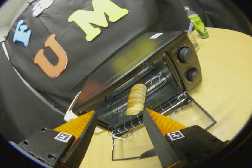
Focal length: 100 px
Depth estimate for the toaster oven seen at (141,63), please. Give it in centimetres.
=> About 16.9 cm.
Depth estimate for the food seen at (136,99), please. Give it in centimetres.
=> About 23.4 cm.
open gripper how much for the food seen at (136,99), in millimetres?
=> I'd say 44 mm.
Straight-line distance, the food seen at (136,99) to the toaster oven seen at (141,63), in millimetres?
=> Estimated: 112 mm.
